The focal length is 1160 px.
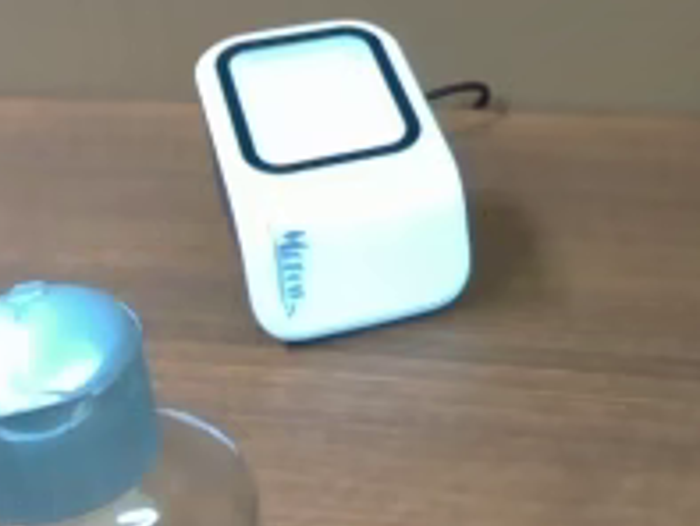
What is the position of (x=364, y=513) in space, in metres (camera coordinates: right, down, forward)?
(0.006, 0.079, 0.380)

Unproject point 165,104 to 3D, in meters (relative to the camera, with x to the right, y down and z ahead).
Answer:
(-0.106, -0.094, 0.688)

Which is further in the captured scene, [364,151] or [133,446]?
[364,151]

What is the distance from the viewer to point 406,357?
1.477 feet

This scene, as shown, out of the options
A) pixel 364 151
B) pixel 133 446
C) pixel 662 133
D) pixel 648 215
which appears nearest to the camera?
pixel 133 446

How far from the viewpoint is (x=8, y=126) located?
0.682 meters

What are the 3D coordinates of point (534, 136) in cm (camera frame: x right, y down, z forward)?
(9.9, -6.7, 60.2)

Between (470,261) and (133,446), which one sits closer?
(133,446)

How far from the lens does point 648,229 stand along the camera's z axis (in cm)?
51.1

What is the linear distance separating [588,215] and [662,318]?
8.8cm

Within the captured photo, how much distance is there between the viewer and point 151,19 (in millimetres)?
664

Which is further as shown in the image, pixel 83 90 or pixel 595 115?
pixel 83 90

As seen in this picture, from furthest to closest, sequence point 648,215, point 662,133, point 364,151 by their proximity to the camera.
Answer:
point 662,133, point 648,215, point 364,151

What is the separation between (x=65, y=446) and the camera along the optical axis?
0.588 feet

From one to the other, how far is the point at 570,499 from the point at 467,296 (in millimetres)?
125

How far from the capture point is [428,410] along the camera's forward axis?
0.421 metres

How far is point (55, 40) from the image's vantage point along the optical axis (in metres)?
0.691

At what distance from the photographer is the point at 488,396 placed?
42.2 centimetres

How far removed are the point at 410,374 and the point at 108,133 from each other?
29.4cm

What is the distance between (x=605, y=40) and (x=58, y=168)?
0.970 ft

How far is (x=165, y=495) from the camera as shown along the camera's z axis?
7.65 inches

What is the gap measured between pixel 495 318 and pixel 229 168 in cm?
12.1

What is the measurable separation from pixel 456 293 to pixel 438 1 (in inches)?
8.08
